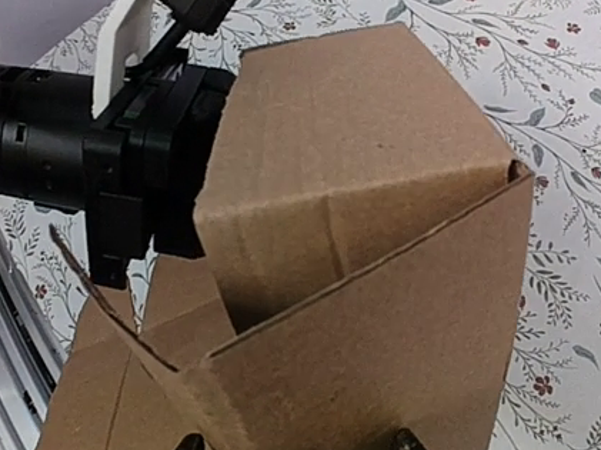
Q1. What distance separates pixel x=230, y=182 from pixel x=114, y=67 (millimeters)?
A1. Straight line: 93 millimetres.

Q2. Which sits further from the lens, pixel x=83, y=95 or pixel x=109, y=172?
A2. Probably pixel x=83, y=95.

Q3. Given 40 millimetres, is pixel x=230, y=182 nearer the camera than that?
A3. Nope.

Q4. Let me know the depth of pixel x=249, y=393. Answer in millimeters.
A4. About 73 millimetres from the camera.

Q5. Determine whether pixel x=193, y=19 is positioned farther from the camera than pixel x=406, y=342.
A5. Yep.

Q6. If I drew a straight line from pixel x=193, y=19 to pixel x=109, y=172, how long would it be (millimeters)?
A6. Roughly 56 millimetres.

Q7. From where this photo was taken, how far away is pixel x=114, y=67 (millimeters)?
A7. Estimated at 151 millimetres.

